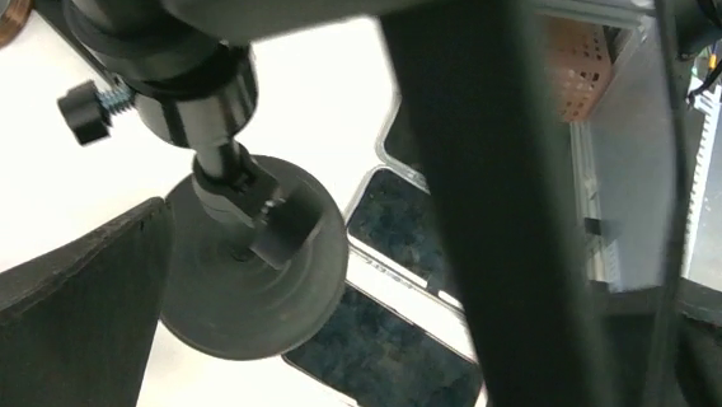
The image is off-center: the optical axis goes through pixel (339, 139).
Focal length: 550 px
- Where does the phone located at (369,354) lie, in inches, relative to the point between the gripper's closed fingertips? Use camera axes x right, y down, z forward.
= (0.9, 5.2, 9.3)
